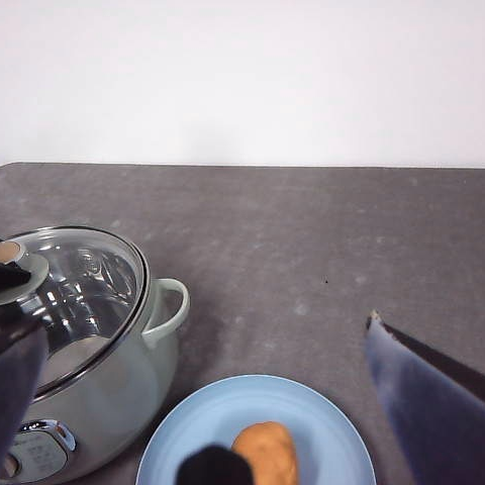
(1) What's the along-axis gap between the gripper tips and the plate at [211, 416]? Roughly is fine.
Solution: approximately 24 centimeters
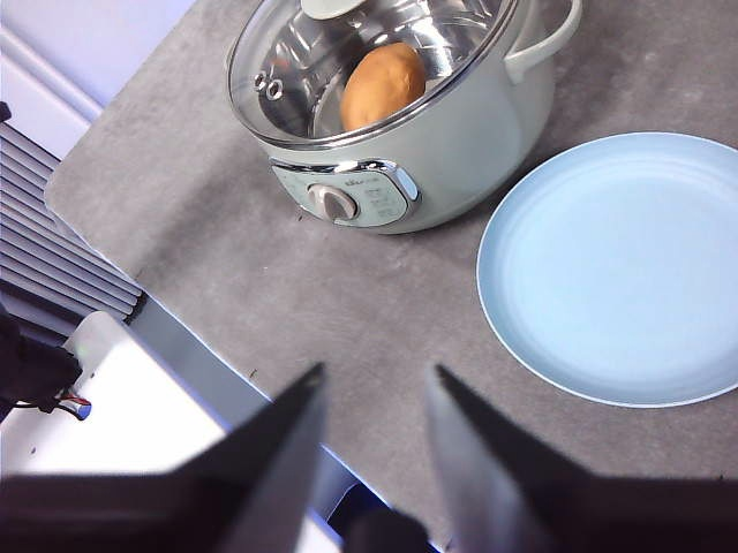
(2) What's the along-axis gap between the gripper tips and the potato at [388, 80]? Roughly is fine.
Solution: approximately 31 centimeters
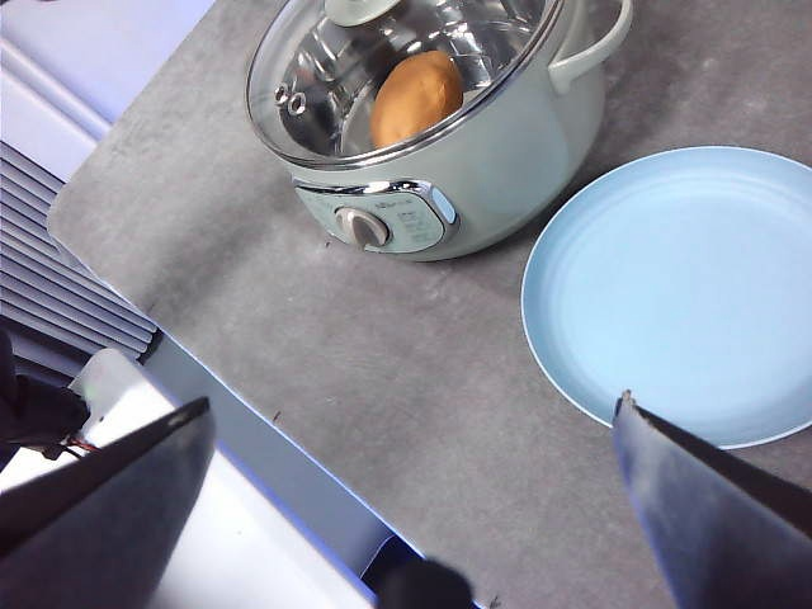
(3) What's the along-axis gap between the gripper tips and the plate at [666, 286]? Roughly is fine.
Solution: approximately 23 centimeters
